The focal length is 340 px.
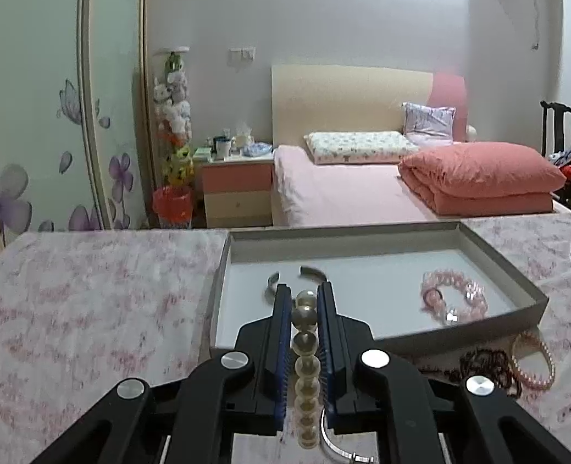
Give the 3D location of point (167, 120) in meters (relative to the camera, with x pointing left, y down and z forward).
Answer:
(0.757, -0.699, 1.989)

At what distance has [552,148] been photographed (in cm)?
206.7

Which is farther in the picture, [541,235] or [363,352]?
[541,235]

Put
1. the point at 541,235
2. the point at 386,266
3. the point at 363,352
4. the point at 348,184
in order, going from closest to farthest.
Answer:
the point at 363,352 → the point at 386,266 → the point at 541,235 → the point at 348,184

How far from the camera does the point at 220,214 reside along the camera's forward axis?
2.146 m

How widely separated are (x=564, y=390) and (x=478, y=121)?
8.935ft

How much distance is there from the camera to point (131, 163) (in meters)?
1.894

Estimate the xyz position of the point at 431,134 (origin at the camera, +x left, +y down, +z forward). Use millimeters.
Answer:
(-1013, -672, 2143)

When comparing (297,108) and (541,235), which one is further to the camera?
(297,108)

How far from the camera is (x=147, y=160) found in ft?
7.055

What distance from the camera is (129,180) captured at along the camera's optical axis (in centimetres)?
188.9

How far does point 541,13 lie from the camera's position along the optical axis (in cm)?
193.4

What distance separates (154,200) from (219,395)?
2109 millimetres

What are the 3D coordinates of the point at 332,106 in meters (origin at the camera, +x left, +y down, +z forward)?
(-0.314, -0.844, 2.163)

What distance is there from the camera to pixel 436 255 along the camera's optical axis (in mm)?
421

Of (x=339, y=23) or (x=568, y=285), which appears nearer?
(x=568, y=285)

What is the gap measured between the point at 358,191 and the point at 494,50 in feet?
6.446

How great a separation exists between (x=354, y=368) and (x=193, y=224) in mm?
2240

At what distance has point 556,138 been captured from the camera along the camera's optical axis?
6.463 feet

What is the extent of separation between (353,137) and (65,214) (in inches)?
66.15

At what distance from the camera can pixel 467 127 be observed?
2.322m

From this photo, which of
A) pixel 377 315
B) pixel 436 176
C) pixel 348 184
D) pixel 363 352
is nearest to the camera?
pixel 363 352

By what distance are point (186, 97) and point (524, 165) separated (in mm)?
1948
